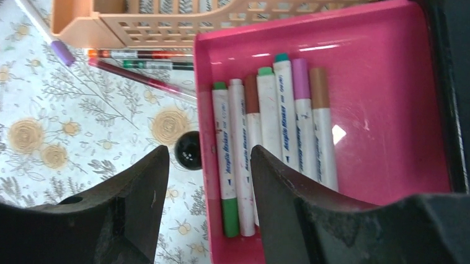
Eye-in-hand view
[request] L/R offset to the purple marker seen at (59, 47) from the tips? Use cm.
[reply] Estimate: 17.7 cm left.
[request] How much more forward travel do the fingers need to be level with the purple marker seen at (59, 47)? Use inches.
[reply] 7.2 in forward.
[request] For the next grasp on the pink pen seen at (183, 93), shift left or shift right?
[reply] From what I can see, left.
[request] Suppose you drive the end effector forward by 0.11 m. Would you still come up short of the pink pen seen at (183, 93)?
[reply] Yes.
